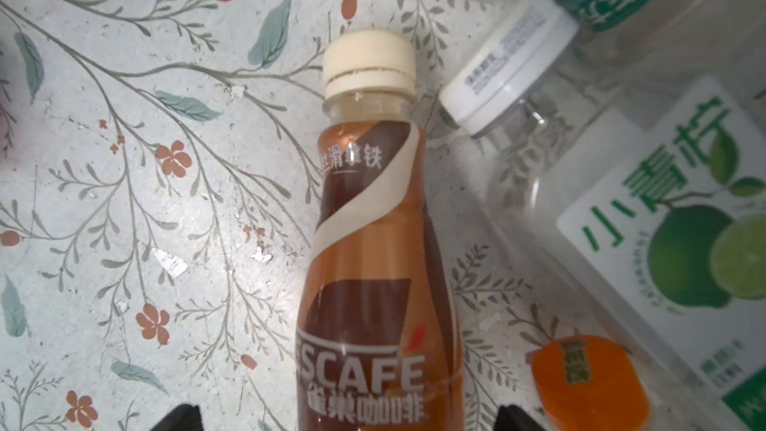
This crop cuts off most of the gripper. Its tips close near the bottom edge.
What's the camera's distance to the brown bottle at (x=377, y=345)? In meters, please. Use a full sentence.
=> The scene depth at the brown bottle is 0.095m.
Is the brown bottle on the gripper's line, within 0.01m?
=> nope
